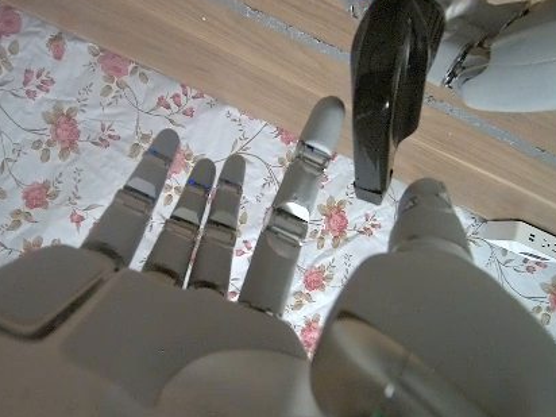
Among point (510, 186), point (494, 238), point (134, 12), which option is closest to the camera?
point (134, 12)

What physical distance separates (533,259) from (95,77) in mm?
1048

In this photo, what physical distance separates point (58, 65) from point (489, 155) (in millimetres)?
757

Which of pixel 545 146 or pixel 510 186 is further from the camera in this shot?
pixel 510 186

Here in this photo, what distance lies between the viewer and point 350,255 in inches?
27.07

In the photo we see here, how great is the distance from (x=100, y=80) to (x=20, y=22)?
0.165 metres

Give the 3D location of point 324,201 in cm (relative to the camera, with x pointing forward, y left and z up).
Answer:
(67.5, -9.6, 1.2)

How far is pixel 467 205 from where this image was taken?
0.738 m

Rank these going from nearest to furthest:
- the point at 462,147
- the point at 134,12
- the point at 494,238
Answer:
the point at 134,12
the point at 462,147
the point at 494,238

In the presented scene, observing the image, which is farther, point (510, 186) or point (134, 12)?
point (510, 186)

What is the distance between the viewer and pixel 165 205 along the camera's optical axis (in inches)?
22.93

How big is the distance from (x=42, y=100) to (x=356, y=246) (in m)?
0.696

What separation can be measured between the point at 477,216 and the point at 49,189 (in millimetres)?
931

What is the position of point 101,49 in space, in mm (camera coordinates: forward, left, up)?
(547, 341, 284)

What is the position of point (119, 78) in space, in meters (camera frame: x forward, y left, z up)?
(0.561, 0.313, 0.236)

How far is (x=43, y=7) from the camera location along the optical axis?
0.469 meters

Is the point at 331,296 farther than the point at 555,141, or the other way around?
the point at 331,296

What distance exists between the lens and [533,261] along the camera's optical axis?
31.70 inches

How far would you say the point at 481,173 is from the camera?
57.0 centimetres

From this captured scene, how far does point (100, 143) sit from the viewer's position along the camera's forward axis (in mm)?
547

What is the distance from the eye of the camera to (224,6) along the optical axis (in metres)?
0.358

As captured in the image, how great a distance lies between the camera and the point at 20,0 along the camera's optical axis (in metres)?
0.468

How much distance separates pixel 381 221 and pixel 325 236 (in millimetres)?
132
